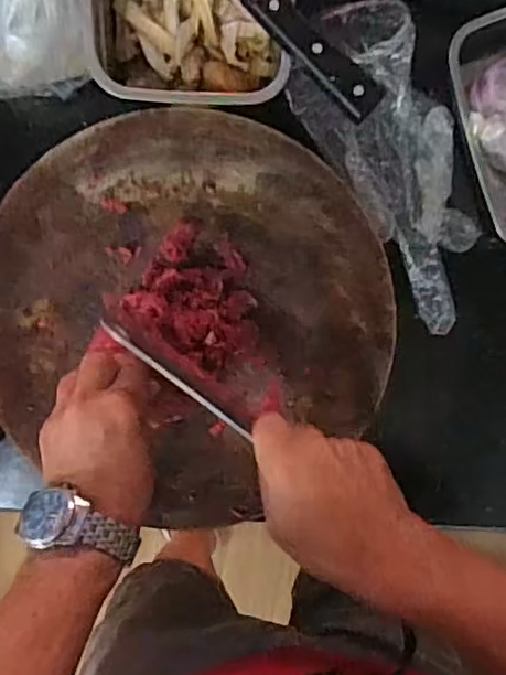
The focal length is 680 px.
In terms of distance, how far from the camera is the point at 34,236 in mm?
555

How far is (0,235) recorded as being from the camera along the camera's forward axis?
0.554 meters

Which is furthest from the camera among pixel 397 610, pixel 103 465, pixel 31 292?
pixel 31 292

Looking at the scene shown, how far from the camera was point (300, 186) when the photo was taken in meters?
0.565

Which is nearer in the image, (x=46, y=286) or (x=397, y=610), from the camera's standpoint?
(x=397, y=610)

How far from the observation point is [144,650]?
23.00 inches

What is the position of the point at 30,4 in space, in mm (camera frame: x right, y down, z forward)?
(-150, -224, 499)

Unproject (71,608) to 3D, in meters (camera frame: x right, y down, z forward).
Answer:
(-0.108, 0.163, 0.401)

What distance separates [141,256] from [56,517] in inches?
8.95

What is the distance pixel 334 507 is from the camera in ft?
1.313

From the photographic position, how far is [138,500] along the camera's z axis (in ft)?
1.467

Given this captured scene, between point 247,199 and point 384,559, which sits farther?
point 247,199

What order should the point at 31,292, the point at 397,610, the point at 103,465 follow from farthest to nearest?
the point at 31,292 > the point at 103,465 > the point at 397,610

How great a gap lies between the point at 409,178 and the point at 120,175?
0.789ft

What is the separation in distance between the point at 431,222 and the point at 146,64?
266mm

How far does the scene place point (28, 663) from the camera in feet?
1.230

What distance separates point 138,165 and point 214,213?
6.9 cm

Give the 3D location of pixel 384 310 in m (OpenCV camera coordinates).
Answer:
(0.110, -0.020, 0.570)

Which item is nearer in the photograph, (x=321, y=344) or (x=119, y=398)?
(x=119, y=398)

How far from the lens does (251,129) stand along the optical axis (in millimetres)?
559

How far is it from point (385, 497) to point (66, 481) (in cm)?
20.4

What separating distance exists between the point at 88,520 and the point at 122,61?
35.9 cm

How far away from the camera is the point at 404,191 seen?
59.5cm
